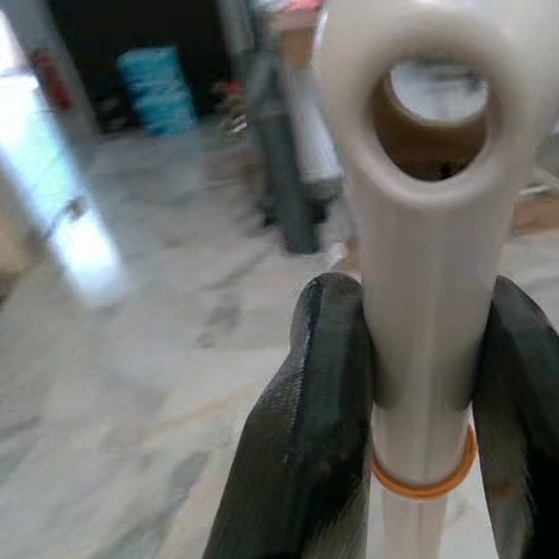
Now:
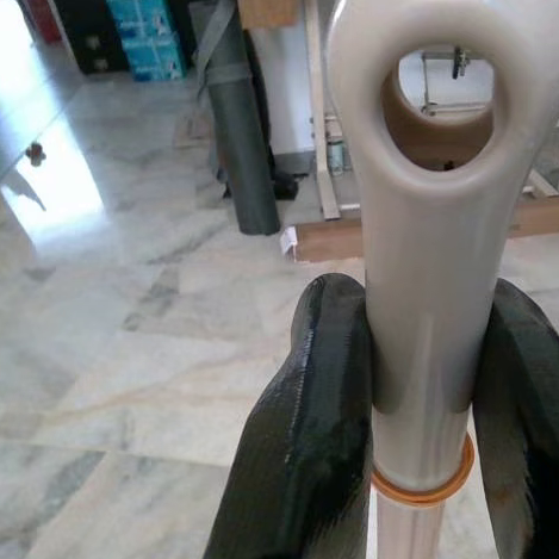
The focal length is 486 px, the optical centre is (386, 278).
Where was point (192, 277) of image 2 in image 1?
[251, 297]
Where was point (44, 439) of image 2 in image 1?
[153, 446]
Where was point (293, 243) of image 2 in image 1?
[341, 257]
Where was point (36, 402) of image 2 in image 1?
[136, 416]
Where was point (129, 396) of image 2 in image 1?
[220, 402]
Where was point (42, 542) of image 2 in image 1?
[175, 530]
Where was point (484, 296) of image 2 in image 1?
on the gripper
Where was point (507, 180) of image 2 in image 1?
on the gripper
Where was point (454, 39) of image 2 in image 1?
on the gripper
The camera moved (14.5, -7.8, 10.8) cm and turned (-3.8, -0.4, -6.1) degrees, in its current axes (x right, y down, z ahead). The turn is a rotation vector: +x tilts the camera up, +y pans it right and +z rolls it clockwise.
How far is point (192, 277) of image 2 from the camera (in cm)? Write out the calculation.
In image 1: (251, 297)
Lens distortion: small
With the camera's turn undone = (251, 297) rotated by (3.8, 0.4, 6.1) degrees = (255, 251)
Shift in x = 255 - 192 = 63 px
Pixels from centre = 255 - 386 = -131 px
Depth = (focal length × move right - pixels from centre × move ahead) / shift = (486 × 14.5 - (-131) × 10.8) / 63 = (7047 - (-1414.8)) / 63 = 8461.8 / 63 = 134.3 cm
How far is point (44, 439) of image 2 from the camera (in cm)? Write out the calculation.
In image 1: (153, 446)
Lens distortion: small
With the camera's turn undone = (153, 446) rotated by (3.8, 0.4, 6.1) degrees = (147, 386)
Shift in x = 147 - 44 = 103 px
Pixels from centre = 147 - 386 = -239 px
Depth = (focal length × move right - pixels from centre × move ahead) / shift = (486 × 14.5 - (-239) × 10.8) / 103 = (7047 - (-2581.2)) / 103 = 9628.2 / 103 = 93.5 cm
